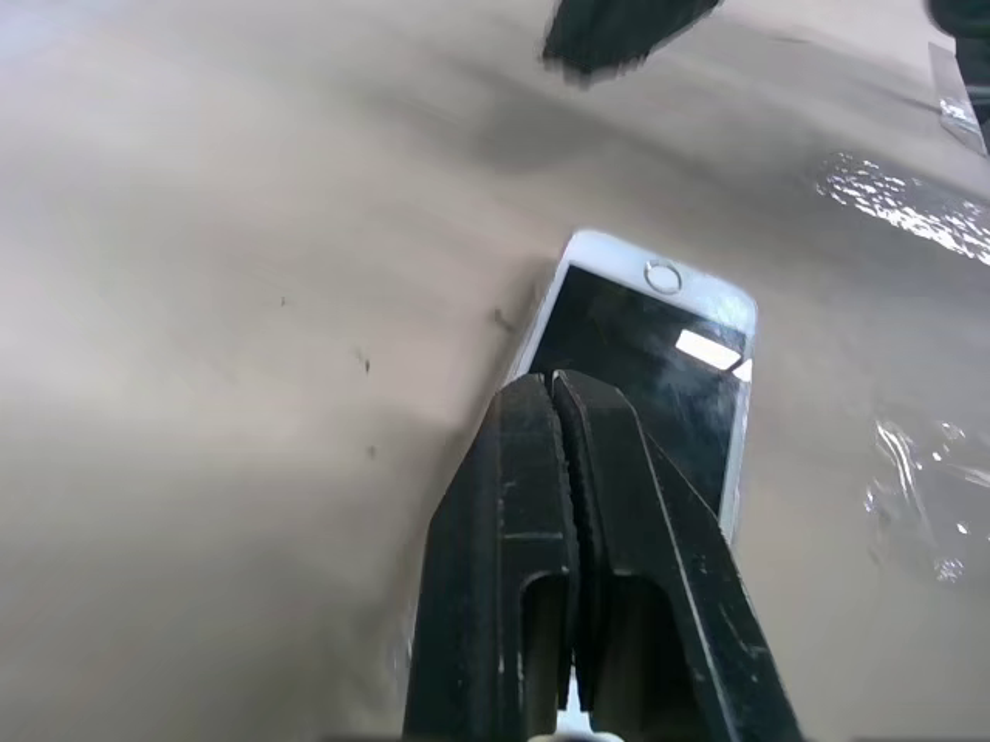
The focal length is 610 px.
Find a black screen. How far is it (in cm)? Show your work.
Position in the image: (648, 331)
Opposite edges: (538, 346), (732, 423)
Span in the image = √((732 − 538)² + (423 − 346)²) = 209 px
True span ≈ 4.8 cm
Depth = focal length × true span ÷ span in the image = 610 × 4.8 ÷ 209 = 14.0 cm
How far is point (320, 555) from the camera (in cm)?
11.6
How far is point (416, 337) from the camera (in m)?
0.152
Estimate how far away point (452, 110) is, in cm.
21.1
